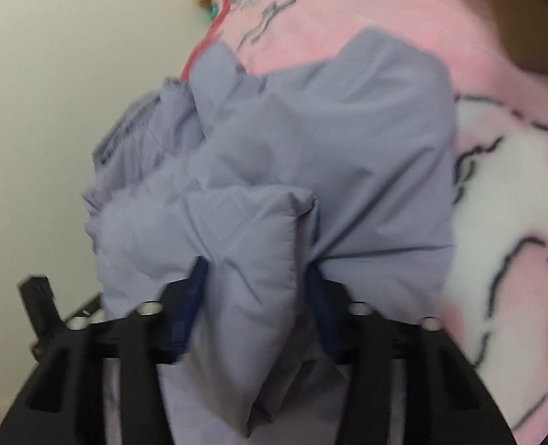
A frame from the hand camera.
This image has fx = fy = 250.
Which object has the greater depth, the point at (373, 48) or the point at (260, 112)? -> point at (260, 112)
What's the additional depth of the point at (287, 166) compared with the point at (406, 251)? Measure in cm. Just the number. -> 2.5
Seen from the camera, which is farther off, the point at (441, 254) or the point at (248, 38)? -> point at (248, 38)
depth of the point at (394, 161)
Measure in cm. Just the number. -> 9.3
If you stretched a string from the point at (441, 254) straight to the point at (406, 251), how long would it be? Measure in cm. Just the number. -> 1.9
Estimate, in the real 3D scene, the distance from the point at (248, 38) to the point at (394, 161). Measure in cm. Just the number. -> 48.2
